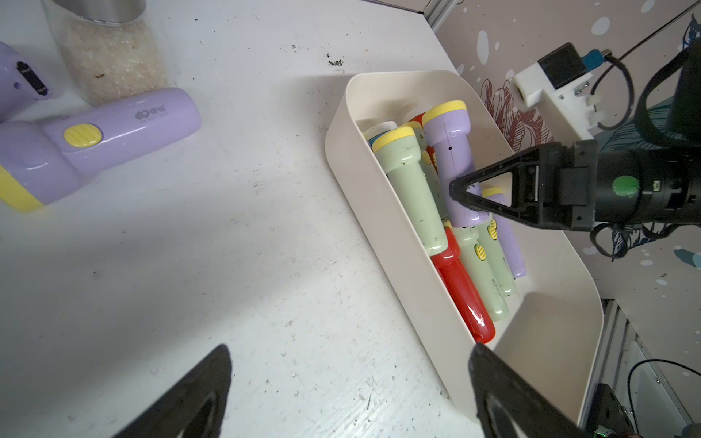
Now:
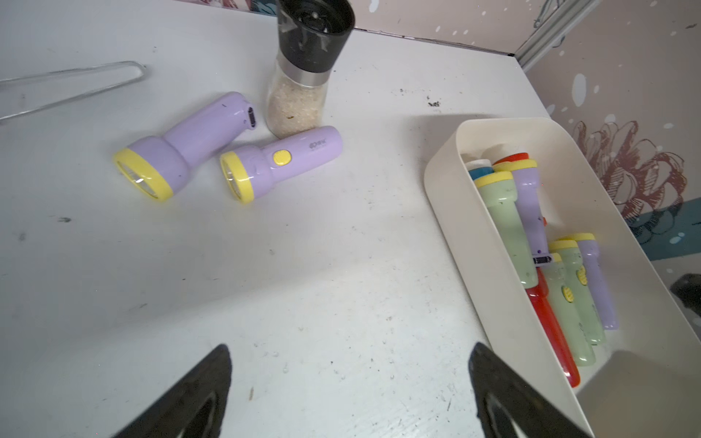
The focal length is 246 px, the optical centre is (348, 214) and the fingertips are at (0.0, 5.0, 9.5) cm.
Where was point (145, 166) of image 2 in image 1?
out of view
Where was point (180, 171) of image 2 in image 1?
out of view
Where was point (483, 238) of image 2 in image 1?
[387, 207]
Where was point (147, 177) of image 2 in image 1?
out of view
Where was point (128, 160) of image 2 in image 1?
out of view
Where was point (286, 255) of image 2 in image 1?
[123, 274]
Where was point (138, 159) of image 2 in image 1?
out of view
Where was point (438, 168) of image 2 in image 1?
[335, 134]
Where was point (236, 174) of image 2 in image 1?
out of view
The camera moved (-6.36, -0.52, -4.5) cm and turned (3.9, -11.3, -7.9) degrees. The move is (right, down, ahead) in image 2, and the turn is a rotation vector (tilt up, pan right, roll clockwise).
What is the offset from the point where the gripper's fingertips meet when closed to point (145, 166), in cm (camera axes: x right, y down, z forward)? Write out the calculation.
Match in image 1: out of view, so can't triangulate
Estimated depth ≈ 18.3 cm
Right of the camera ≈ -15.1 cm
Down from the camera ≈ -3.3 cm
Offset = (right, down, depth) - fingertips = (-15.1, -3.3, 18.3) - (0.0, 5.0, 9.5) = (-15.1, -8.3, 8.8) cm
Would closing now pinch that exact spot? no
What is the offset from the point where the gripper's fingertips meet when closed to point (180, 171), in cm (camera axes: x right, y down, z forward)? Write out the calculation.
Match in image 1: out of view, so can't triangulate
Estimated depth ≈ 20.2 cm
Right of the camera ≈ -13.8 cm
Down from the camera ≈ -3.3 cm
Offset = (right, down, depth) - fingertips = (-13.8, -3.3, 20.2) - (0.0, 5.0, 9.5) = (-13.8, -8.3, 10.7) cm
Would closing now pinch that exact spot? no
